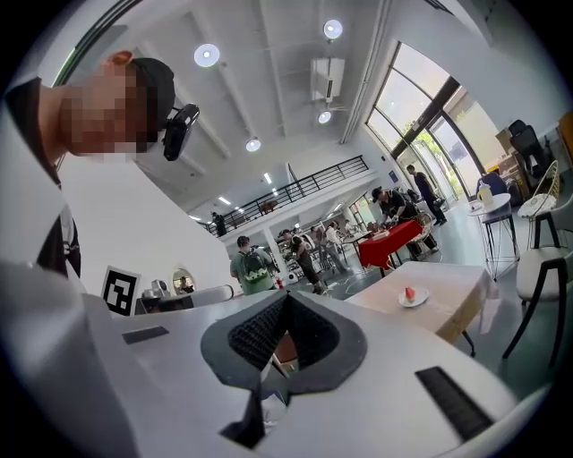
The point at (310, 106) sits 433 centimetres from the camera.
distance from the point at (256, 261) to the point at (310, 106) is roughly 597 centimetres
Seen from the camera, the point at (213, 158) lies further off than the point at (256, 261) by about 350 centimetres.
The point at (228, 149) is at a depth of 537 centimetres.
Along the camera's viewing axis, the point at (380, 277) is 202 centimetres out.
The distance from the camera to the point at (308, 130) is 559 centimetres.
